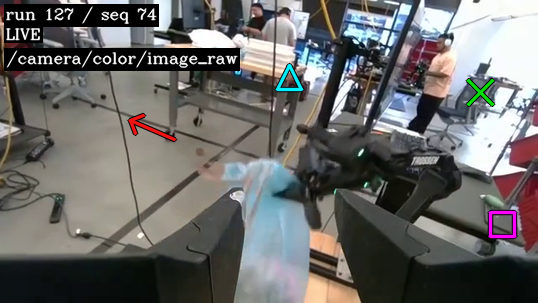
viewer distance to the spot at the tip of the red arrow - 3.36 m
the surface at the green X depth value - 4.28 m
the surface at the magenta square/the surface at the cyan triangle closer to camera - The surface at the magenta square
